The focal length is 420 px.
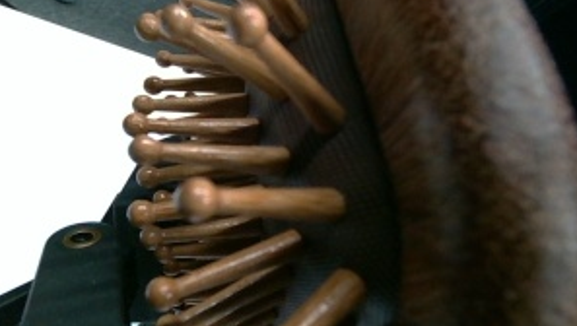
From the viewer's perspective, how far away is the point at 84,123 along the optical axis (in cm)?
27.2

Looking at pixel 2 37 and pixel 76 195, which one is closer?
pixel 76 195

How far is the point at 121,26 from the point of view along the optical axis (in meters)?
1.222

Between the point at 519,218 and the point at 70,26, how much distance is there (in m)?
1.276

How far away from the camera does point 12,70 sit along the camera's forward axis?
10.38 inches

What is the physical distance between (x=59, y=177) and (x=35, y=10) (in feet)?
3.434

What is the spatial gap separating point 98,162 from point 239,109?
0.202 metres

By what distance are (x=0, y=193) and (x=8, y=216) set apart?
0.014 metres

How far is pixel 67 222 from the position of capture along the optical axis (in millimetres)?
230

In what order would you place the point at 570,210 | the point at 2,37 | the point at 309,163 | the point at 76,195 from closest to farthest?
the point at 570,210
the point at 309,163
the point at 76,195
the point at 2,37

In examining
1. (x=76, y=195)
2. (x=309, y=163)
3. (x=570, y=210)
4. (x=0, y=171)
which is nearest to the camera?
(x=570, y=210)

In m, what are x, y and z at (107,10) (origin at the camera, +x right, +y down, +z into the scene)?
(-0.541, -0.457, 1.216)

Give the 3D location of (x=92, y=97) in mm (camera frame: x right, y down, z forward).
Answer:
(-141, -47, 290)

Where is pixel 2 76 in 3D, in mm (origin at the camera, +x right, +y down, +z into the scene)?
(-186, -56, 256)

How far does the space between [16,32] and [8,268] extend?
0.179 metres

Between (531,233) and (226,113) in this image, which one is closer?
(531,233)

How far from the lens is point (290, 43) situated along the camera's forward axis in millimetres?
79

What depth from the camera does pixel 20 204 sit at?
218 mm

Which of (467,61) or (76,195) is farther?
(76,195)

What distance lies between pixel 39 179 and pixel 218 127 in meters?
0.194

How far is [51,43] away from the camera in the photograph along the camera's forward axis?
0.296 m

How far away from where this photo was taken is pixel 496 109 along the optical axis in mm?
48

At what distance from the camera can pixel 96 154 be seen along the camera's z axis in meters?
0.265
